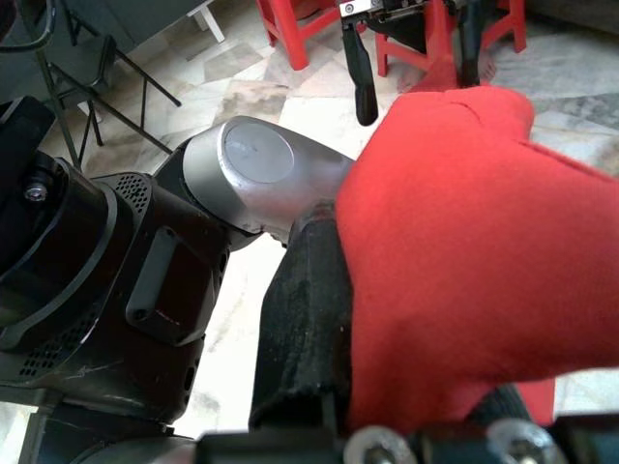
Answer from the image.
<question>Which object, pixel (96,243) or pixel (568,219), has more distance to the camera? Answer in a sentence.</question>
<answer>Of pixel (96,243) and pixel (568,219), the one with the larger depth is pixel (96,243).</answer>
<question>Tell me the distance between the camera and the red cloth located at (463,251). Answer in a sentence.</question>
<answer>The camera sees the red cloth located at (463,251) at a depth of 73 mm.</answer>
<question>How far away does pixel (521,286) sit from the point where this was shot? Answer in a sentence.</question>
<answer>The distance from the camera to pixel (521,286) is 69 mm.</answer>
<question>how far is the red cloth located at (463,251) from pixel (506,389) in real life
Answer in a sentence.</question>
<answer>From pixel (506,389) to the red cloth located at (463,251) it is 29 mm.</answer>
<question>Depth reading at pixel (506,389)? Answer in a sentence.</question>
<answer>Along the camera's viewing axis, pixel (506,389) is 75 mm out.</answer>
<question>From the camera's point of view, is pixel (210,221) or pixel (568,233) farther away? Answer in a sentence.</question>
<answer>Looking at pixel (568,233) and pixel (210,221), the one further back is pixel (210,221).</answer>
